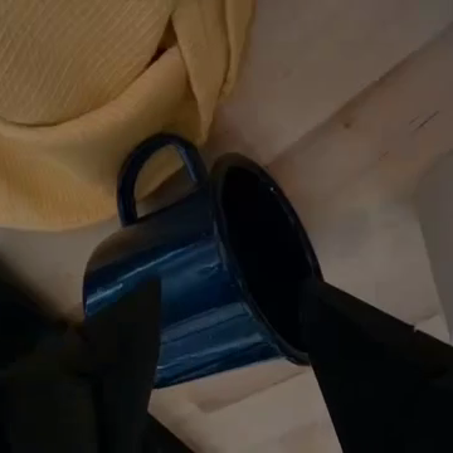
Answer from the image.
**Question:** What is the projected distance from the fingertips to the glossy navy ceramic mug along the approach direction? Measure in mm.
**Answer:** About 46 millimetres, forward only.

